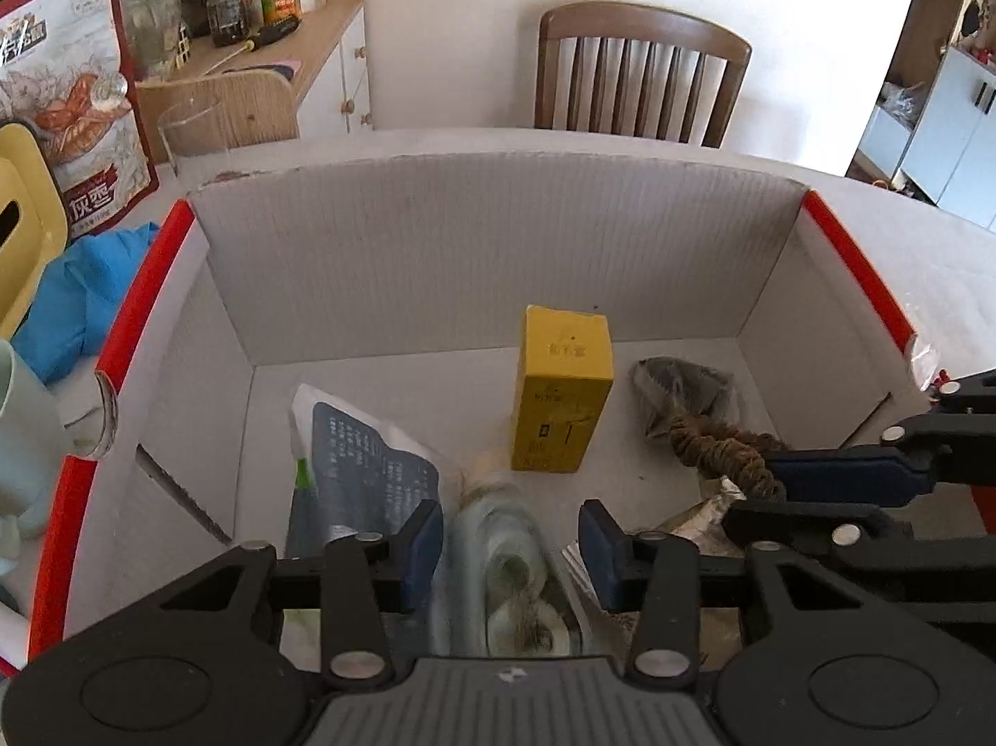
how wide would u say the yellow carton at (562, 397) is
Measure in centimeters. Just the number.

3.3

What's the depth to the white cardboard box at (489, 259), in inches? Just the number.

8.8

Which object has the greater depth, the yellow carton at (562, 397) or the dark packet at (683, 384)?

dark packet

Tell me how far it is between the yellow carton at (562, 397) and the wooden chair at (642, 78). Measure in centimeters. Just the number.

101.0

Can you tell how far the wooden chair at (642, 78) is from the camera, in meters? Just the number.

0.918

